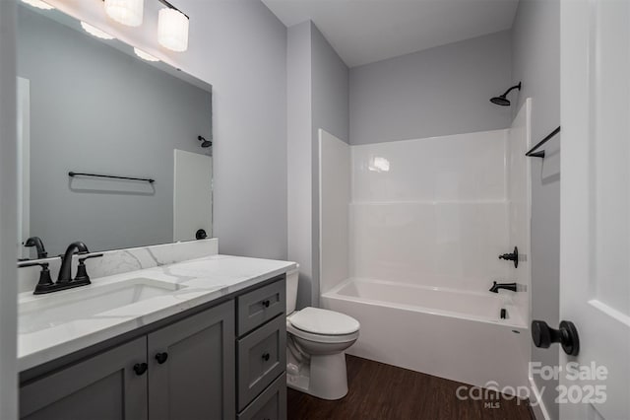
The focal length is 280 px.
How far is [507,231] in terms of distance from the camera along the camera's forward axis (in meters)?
2.42

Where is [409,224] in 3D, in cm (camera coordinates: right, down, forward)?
(96, 14, 280)

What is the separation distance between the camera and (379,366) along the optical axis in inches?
85.3

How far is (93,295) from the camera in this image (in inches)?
39.9

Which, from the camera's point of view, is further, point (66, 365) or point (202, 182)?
point (202, 182)

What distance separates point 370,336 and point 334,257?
29.8 inches

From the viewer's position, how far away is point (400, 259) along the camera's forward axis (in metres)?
2.83

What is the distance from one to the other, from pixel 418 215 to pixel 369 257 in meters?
0.67

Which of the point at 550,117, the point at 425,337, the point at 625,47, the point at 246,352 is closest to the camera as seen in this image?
the point at 625,47

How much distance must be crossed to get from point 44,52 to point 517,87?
2741 mm

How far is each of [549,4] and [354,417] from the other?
2411mm

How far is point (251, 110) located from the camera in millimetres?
1991

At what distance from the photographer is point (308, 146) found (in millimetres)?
2303

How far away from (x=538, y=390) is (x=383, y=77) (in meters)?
2.85

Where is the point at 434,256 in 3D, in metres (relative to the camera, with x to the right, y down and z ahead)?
(1.16, 0.45, 2.69)

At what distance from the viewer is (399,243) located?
285 cm

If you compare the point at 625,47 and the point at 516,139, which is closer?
the point at 625,47

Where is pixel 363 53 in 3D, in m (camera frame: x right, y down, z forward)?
(0.49, -1.58, 2.82)

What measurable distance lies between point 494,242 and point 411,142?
3.94 feet

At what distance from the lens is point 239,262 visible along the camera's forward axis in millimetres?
1467

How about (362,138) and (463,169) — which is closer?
(463,169)

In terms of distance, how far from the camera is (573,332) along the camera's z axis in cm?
55

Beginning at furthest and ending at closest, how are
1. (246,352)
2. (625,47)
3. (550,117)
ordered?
(550,117)
(246,352)
(625,47)
